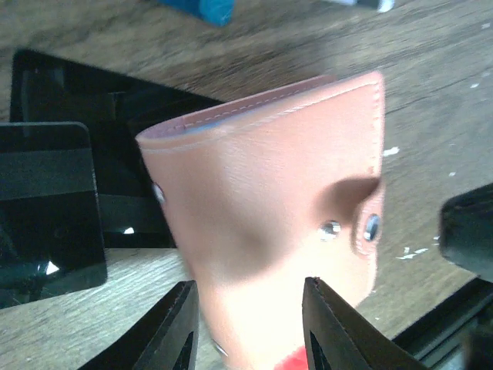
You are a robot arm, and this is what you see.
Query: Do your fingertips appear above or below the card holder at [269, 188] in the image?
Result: below
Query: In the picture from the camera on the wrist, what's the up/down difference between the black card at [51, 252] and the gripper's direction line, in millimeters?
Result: up by 16 millimetres
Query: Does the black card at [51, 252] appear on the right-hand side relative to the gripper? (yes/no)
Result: no
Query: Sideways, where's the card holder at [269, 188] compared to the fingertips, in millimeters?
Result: right by 6 millimetres
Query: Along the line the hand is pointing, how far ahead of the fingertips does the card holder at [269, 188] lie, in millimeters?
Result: approximately 12 millimetres
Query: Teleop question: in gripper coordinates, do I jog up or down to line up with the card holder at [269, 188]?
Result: up
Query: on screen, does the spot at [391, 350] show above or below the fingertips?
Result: below
